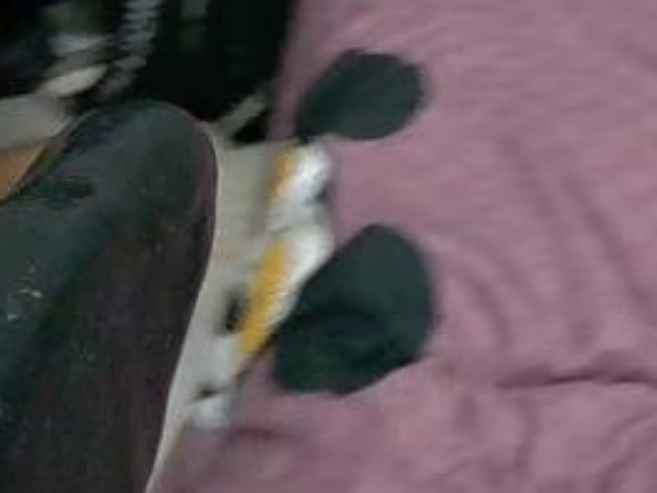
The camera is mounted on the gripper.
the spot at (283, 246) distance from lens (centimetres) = 54.0
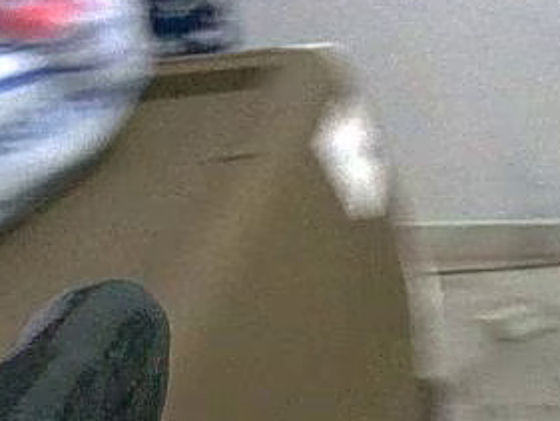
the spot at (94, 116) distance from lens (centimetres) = 41.1
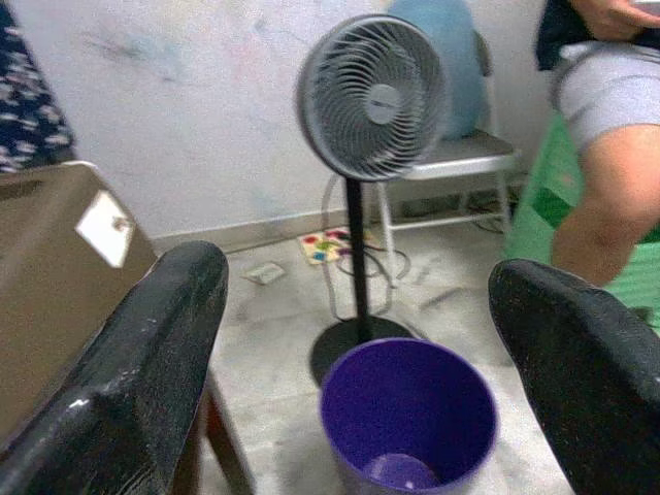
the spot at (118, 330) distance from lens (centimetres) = 6.3
